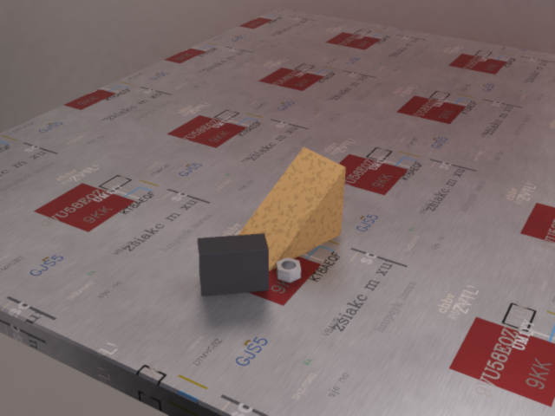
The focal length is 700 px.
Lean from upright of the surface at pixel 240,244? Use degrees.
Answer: 90
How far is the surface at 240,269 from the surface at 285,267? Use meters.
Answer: 0.05
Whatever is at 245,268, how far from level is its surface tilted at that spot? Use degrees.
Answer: 90
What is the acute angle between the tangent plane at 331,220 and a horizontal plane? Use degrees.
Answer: 90
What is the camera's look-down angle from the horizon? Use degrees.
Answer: 31
